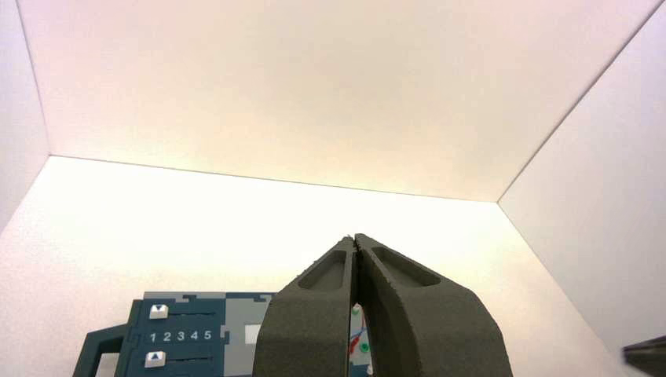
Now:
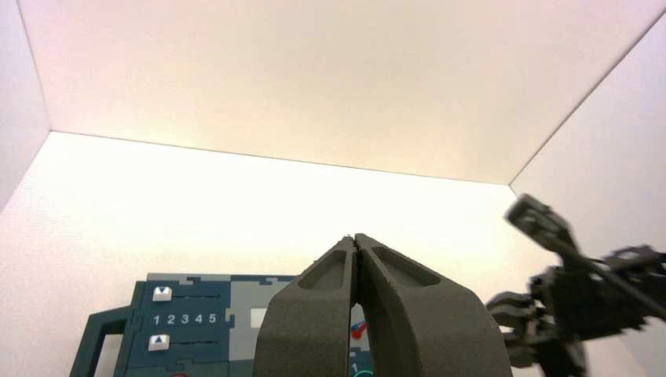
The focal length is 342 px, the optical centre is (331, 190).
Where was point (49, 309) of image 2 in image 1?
[46, 329]
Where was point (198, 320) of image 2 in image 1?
[193, 336]
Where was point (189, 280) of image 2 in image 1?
[185, 298]
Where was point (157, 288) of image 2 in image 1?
[154, 306]
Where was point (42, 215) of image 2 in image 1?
[40, 236]
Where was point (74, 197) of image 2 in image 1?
[72, 218]
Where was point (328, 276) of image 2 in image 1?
on the gripper
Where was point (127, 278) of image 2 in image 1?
[124, 298]
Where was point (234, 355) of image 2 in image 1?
[228, 371]
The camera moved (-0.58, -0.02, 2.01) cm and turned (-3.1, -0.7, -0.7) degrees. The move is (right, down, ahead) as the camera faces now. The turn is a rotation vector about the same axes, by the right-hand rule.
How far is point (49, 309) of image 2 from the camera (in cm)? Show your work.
Match in image 1: (46, 329)
Lens distortion: small
With the camera's turn undone = (46, 329) rotated by (3.1, 0.7, 0.7) degrees = (57, 303)
Disparity in x = 57 - 49 = 8 px, too small to triangulate
Depth: about 43.6 cm
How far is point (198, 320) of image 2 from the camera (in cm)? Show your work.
Match in image 1: (193, 336)
Lens distortion: small
With the camera's turn undone = (193, 336) rotated by (3.1, 0.7, 0.7) degrees = (199, 312)
Disparity in y = 312 - 320 = -8 px, too small to triangulate
Depth: about 39.7 cm
